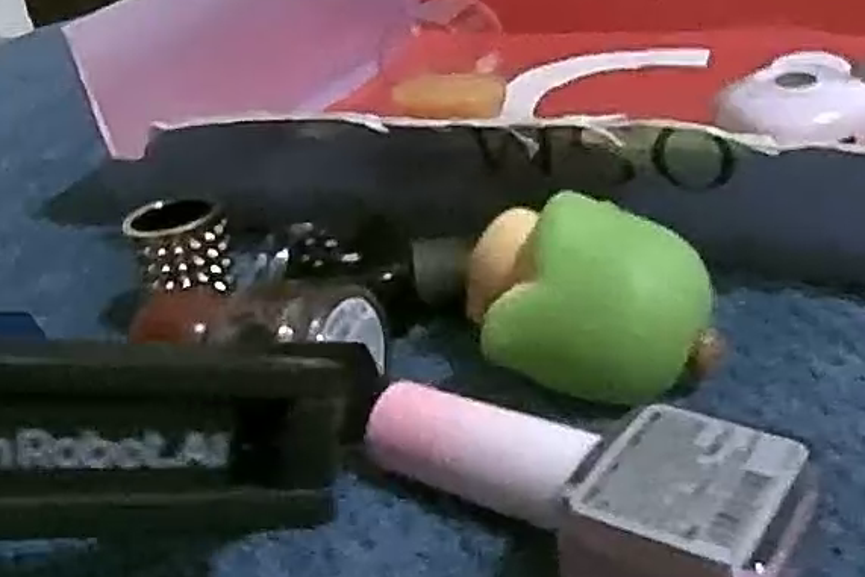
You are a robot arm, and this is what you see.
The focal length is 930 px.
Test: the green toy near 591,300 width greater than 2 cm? Yes
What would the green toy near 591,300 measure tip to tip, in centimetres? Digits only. 5.1
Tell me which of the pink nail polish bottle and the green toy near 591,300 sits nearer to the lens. pink nail polish bottle
